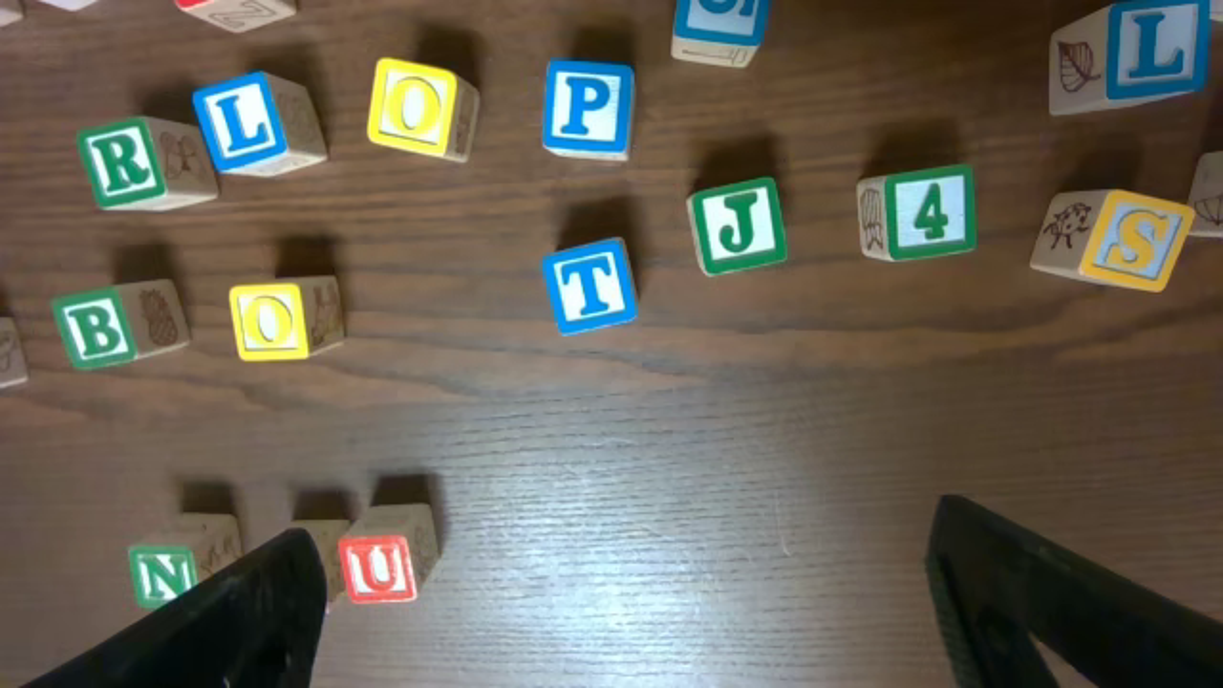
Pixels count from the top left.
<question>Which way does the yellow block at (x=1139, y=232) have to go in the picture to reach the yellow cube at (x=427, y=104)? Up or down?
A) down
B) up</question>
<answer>B</answer>
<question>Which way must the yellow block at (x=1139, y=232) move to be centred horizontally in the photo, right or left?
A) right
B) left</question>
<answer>B</answer>
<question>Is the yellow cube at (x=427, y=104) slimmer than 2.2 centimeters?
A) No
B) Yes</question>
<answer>A</answer>
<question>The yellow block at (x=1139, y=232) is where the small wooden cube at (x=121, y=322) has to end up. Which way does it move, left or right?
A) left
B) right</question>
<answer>B</answer>
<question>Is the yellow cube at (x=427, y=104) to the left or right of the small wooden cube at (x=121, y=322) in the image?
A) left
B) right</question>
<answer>B</answer>
